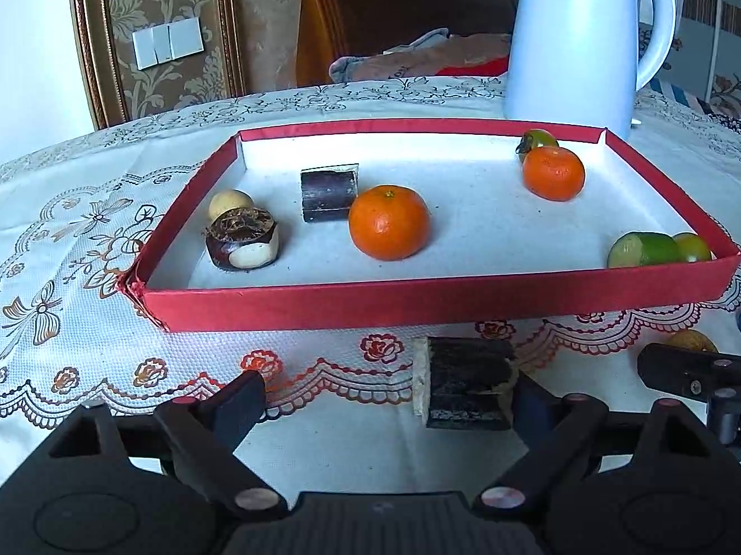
Q: Suppose a robot drags the small yellow fruit at (228, 200) a little to the right. Relative to the image, is that toward the centre or away from the centre?
A: toward the centre
Q: Suppose the picture is spun 180°: on which side of the orange at (390, 217) does the small yellow fruit at (228, 200) land, left or right?
A: right
